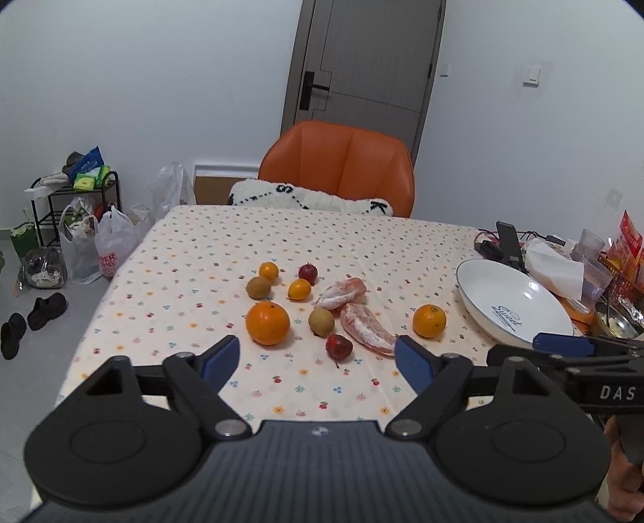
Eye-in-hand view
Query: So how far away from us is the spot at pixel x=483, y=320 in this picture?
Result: That's 0.32 m.
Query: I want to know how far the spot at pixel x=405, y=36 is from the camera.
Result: It's roughly 1.36 m from the lens.
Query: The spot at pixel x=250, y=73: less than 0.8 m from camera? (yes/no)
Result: no
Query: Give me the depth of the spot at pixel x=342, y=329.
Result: Depth: 0.32 m.
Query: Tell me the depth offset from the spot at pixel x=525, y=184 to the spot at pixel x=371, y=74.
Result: The gap is 0.50 m.
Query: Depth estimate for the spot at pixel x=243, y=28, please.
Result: Close to 1.21 m.
